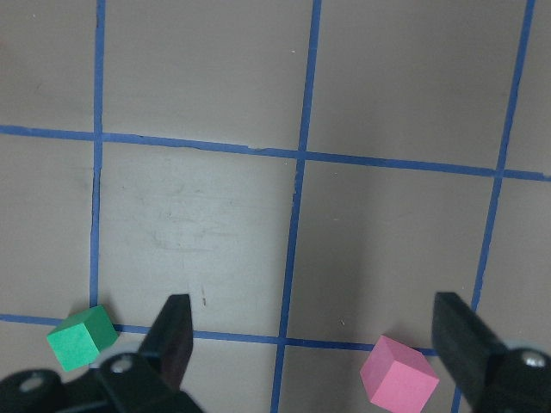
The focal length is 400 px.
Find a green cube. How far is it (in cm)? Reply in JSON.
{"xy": [84, 333], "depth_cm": 45.1}
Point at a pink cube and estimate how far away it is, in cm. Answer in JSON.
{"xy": [400, 380], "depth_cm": 46.3}
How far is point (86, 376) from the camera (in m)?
0.102
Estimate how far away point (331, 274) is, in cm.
49.6
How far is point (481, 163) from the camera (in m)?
0.479
